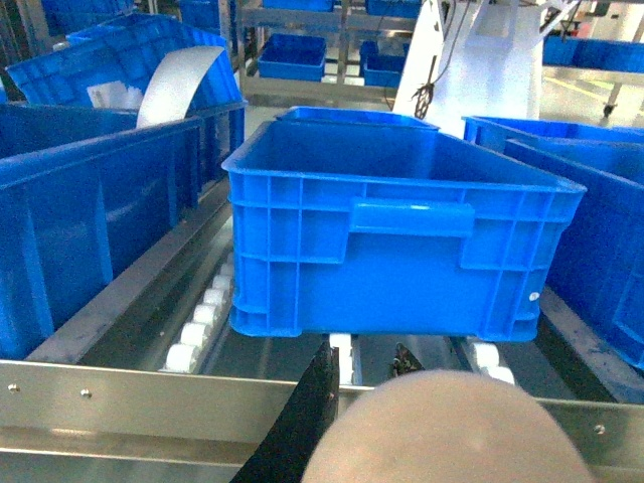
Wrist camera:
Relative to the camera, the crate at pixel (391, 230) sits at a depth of 34 cm.
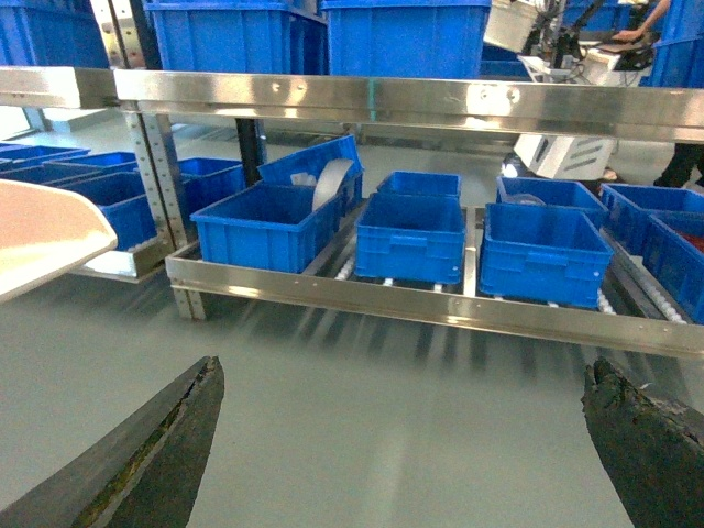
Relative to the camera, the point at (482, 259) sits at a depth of 122 cm.
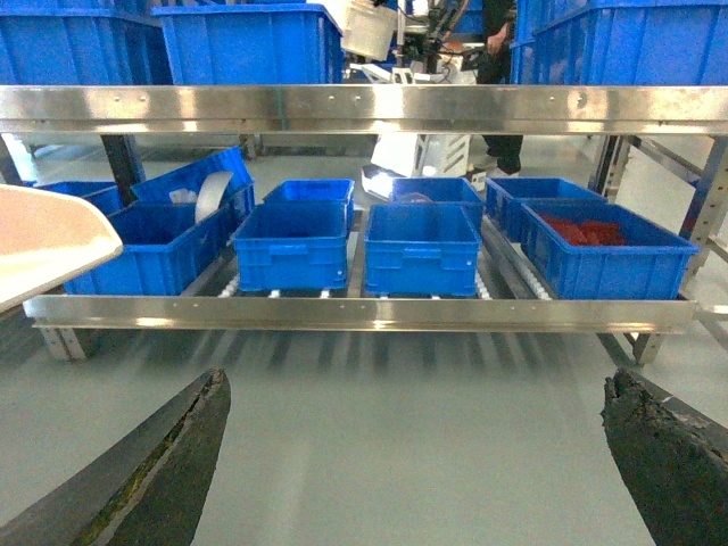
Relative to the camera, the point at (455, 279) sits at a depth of 127 cm.
